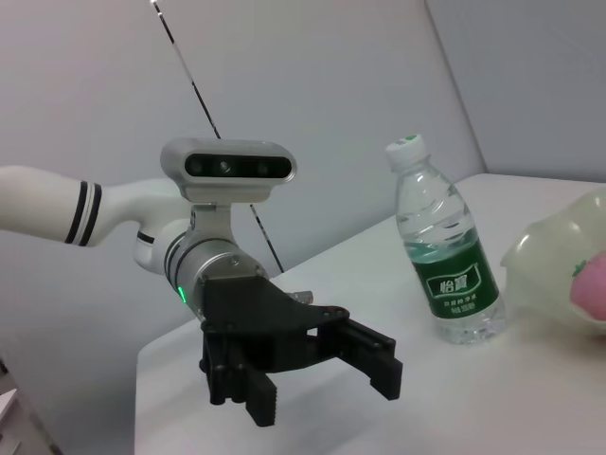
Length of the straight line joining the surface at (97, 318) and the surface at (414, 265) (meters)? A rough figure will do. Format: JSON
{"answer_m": 0.52}
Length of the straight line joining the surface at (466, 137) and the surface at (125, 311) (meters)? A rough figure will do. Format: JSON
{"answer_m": 0.59}
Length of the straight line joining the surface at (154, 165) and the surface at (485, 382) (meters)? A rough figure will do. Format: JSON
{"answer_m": 0.56}
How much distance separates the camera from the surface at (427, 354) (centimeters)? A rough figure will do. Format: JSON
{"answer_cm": 50}
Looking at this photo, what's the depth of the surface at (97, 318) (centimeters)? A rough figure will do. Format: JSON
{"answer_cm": 82}
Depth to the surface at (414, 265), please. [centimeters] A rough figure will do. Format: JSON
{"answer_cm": 48}
